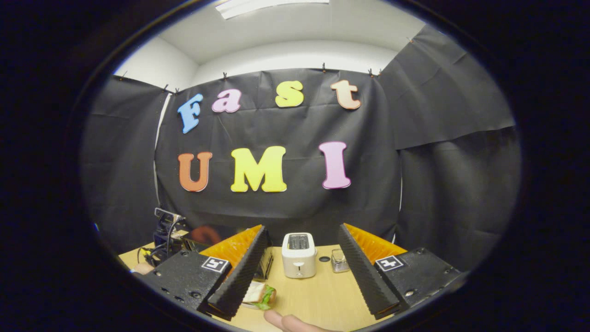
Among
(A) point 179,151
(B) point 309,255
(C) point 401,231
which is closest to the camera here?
(B) point 309,255

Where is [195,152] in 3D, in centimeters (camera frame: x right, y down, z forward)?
(-72.4, -13.7, 87.6)

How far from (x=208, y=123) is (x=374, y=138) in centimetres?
116.2

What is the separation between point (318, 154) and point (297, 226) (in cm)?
50.9

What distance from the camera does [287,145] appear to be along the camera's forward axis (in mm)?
886

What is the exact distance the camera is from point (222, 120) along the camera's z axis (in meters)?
0.901

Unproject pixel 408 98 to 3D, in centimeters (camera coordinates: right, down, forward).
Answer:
(67.4, -48.0, 60.0)

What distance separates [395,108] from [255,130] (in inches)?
37.58

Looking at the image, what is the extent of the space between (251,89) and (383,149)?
1033 mm

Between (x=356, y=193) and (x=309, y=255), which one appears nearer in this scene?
(x=309, y=255)

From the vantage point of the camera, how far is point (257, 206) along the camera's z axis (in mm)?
855

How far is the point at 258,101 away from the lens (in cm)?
90.1

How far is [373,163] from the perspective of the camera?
2.747 ft

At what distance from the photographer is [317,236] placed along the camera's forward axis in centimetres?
82.4

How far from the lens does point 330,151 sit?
2.825ft

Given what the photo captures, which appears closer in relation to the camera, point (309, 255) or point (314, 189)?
point (309, 255)

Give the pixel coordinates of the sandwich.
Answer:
[261,294]

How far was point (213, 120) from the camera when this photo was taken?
90.7 centimetres
